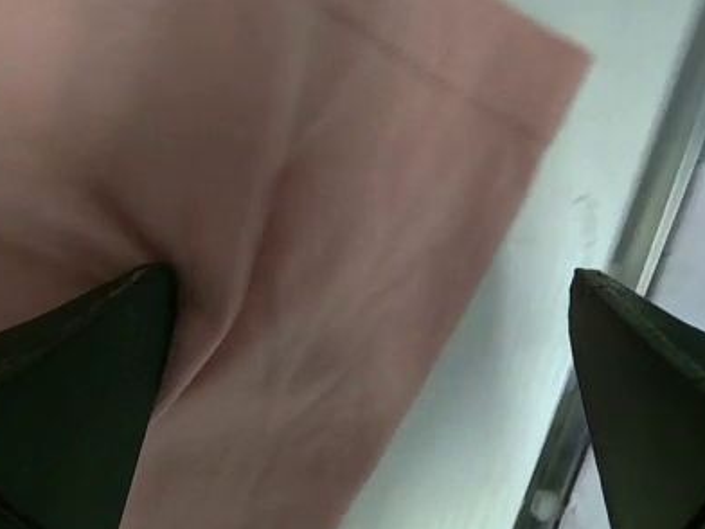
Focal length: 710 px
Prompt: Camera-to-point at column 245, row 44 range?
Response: 0.148 m

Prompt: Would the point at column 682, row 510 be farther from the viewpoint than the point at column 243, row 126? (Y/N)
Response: N

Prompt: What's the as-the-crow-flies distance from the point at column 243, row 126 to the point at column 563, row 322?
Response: 0.116 m

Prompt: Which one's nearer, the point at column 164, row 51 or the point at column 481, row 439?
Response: the point at column 164, row 51

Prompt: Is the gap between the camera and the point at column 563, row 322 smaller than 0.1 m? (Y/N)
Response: N

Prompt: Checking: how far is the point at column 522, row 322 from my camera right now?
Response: 0.204 m

